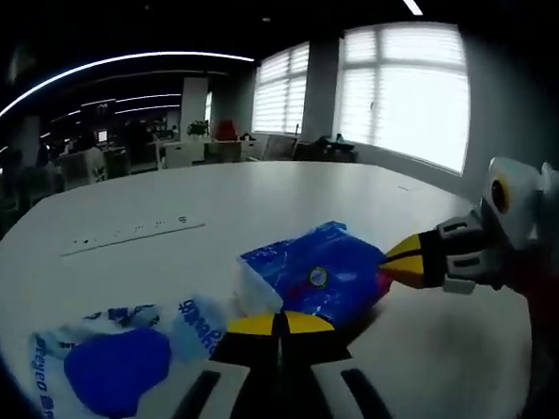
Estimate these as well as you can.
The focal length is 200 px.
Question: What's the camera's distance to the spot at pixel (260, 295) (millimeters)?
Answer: 131 millimeters

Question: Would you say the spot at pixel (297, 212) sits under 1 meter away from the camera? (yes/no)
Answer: yes

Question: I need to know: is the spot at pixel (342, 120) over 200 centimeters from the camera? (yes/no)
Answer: yes

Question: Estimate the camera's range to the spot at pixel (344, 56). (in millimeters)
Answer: 2094 millimeters

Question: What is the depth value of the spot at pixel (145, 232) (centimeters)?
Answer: 29.1 centimeters

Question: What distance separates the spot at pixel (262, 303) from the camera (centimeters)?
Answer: 12.9 centimeters

